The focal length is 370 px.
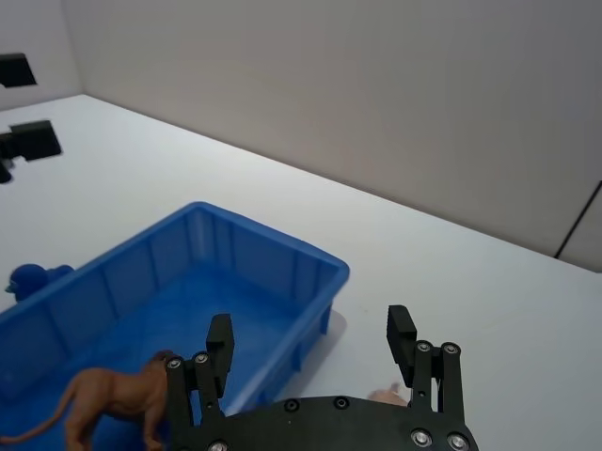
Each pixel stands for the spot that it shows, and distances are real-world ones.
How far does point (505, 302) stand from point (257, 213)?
1.005 feet

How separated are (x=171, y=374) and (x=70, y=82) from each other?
0.869m

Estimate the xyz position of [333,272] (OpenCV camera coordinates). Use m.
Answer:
(0.029, 0.039, 0.309)

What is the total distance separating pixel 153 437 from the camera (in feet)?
0.736

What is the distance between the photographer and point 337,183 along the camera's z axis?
564 millimetres

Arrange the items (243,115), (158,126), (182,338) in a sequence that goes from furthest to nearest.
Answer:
(158,126) > (243,115) > (182,338)

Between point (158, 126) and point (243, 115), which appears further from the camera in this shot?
point (158, 126)

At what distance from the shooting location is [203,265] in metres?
0.392

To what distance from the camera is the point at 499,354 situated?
33.2 cm

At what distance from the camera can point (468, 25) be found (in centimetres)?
39.3

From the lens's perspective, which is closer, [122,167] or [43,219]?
[43,219]

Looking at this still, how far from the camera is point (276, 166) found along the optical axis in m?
0.598

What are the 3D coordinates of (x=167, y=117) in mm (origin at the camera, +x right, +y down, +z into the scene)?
(-254, -209, 715)

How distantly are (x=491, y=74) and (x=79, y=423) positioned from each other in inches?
18.64

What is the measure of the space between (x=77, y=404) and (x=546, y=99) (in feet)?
1.584

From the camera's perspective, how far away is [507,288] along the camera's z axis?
1.316 feet

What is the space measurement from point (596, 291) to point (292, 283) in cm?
34.0

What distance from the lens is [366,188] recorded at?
55.6 cm

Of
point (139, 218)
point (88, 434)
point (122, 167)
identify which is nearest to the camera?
point (88, 434)

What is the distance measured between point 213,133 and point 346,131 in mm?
265

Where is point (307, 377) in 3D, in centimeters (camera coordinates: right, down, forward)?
(0.7, 12.4, 30.2)

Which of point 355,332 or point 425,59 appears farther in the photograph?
point 425,59

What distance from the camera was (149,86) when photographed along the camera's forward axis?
2.313ft
